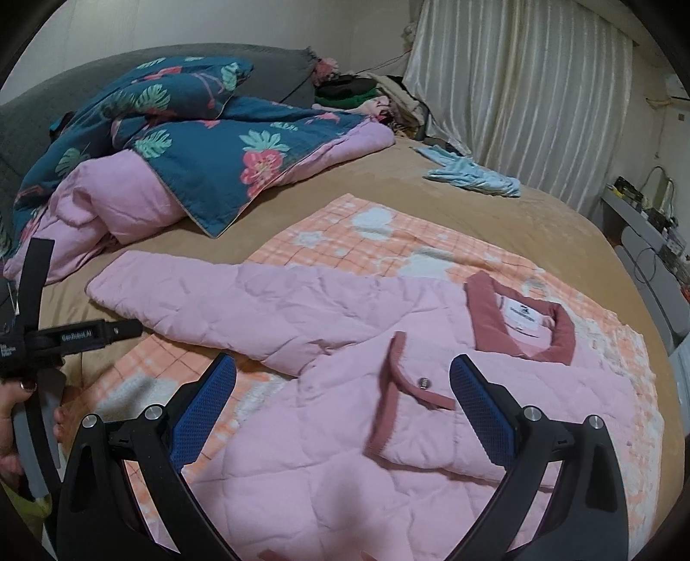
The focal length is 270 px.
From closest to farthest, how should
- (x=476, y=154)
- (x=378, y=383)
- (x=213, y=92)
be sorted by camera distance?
(x=378, y=383) < (x=213, y=92) < (x=476, y=154)

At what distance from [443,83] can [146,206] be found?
8.403ft

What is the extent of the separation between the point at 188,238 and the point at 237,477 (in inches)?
18.85

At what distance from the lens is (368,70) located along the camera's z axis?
2.020 m

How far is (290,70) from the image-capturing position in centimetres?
133.4

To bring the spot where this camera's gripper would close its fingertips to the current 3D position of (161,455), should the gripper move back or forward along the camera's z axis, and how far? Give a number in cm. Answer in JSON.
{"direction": "back", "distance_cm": 8.4}

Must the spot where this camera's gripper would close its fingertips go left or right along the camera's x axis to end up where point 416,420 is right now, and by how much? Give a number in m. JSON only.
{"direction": "right", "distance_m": 0.067}

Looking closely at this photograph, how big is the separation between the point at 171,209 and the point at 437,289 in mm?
555

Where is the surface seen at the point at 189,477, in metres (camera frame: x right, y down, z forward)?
(-0.147, 0.186, 0.170)

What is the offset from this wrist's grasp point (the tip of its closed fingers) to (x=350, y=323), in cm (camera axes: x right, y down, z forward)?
(0.8, 1.1, 19.0)

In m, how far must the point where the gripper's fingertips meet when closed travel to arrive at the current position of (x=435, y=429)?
0.152

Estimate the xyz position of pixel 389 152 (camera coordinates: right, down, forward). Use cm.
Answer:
(22.1, -62.8, 115.2)

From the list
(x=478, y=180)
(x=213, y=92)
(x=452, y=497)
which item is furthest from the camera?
(x=478, y=180)

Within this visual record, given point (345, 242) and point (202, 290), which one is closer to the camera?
point (202, 290)

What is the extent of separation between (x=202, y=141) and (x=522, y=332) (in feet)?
2.477

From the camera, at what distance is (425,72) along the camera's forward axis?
1.786 meters

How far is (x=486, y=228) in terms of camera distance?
0.654 m

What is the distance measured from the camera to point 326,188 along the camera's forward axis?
72.2cm

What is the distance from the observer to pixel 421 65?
1748 mm

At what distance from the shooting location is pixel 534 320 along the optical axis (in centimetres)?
36.7

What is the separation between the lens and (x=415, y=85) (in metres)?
1.881

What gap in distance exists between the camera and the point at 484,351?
316 mm

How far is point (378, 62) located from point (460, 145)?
3.883 ft

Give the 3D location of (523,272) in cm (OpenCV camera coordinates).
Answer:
(39.9, -2.4, 48.7)

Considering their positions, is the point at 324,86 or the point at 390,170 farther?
the point at 324,86

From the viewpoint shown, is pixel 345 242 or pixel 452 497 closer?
pixel 452 497

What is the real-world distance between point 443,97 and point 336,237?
234.2cm
